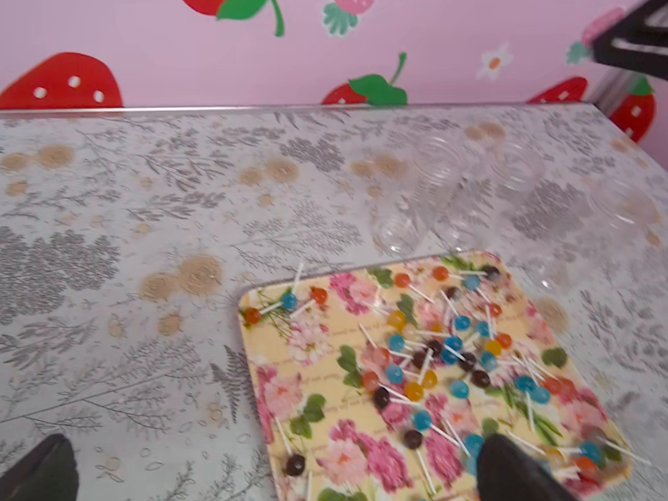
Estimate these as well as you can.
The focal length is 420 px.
Operator: How far apart are the fingertips and the floral tray at pixel column 280, row 407?
Robot: 10.1 inches
